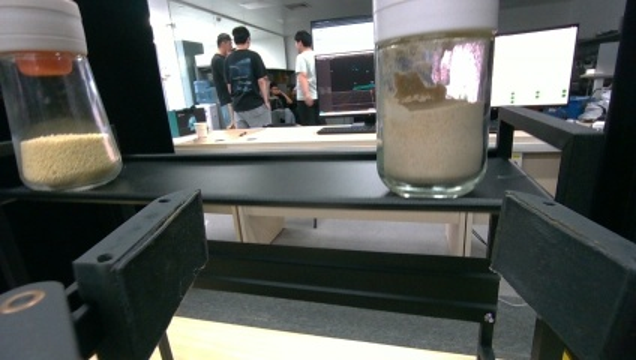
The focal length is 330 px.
Q: checking depth order, the point at (347, 323) or the yellow-grain jar at (56, 113) nearer the camera?
A: the yellow-grain jar at (56, 113)
Q: checking depth order, the point at (341, 144) or the point at (248, 66) nearer the camera?
A: the point at (341, 144)
Q: checking depth order, the point at (53, 32) or the point at (450, 233) nearer the camera?
A: the point at (53, 32)
